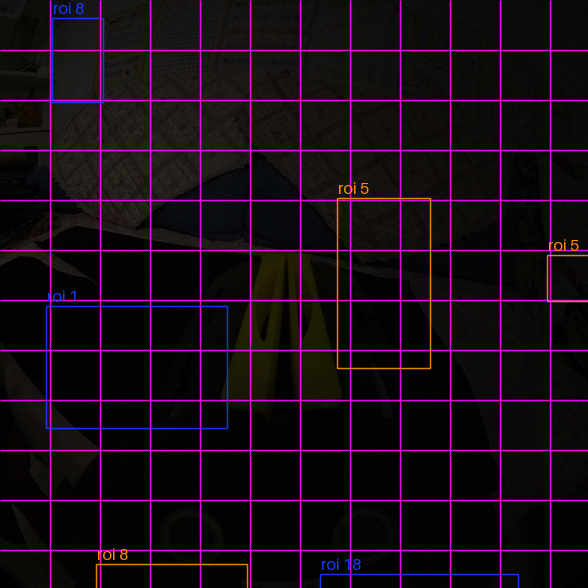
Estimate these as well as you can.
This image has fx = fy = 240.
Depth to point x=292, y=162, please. Roughly 74.8 centimetres
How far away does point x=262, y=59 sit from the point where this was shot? Roughly 91.6 centimetres
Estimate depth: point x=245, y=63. Roughly 93.1 centimetres
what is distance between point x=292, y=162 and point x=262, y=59 Roughly 84.7 centimetres
